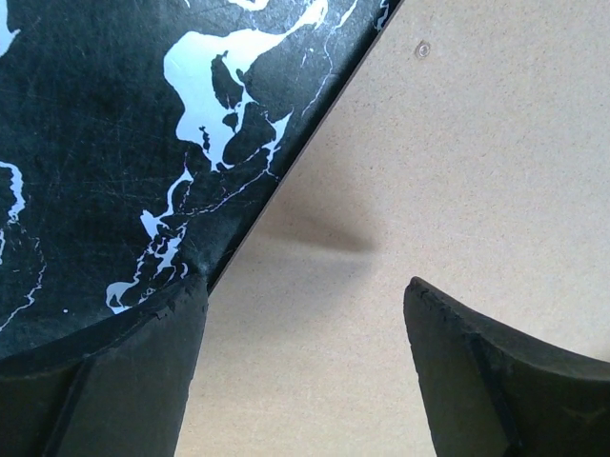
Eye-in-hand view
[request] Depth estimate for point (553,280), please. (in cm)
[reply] Roughly 20.7 cm.
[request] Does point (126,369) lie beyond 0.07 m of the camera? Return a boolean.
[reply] True
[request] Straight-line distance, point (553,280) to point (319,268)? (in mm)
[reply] ~130 mm
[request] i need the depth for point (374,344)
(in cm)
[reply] Roughly 19.3 cm.
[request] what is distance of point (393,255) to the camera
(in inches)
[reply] 6.6 in.
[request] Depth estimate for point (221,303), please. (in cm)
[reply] It's 15.4 cm away.
